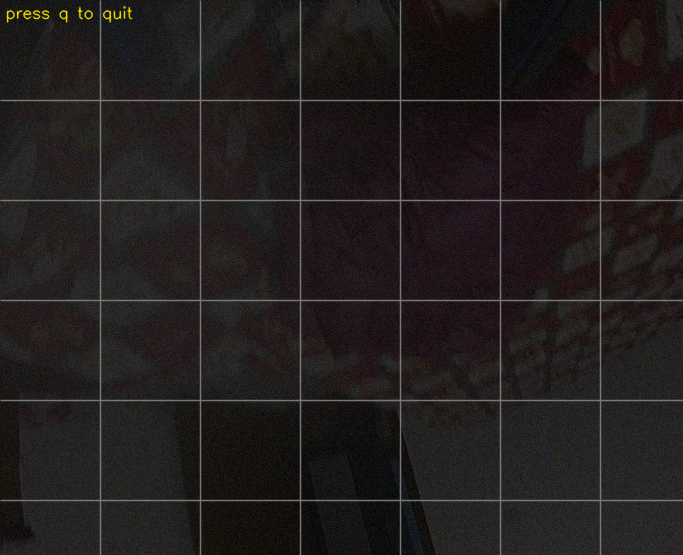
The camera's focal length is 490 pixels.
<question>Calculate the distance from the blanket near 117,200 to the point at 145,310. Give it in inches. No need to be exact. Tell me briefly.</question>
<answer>6 inches or so.</answer>
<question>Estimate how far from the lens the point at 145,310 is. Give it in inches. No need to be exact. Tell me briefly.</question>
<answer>15 inches from the camera.</answer>
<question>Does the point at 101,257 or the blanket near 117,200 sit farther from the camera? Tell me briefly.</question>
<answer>I'd go with the point at 101,257.</answer>
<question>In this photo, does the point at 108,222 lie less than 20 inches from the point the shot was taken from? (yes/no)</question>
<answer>yes</answer>
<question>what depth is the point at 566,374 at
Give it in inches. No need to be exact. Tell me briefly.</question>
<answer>Looks like 49 inches.</answer>
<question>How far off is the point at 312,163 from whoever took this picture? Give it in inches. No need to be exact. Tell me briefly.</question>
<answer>It's roughly 11 inches from the lens.</answer>
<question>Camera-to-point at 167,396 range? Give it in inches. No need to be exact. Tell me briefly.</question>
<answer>About 90 inches from the camera.</answer>
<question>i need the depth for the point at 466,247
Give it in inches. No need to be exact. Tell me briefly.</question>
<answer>Looks like 12 inches.</answer>
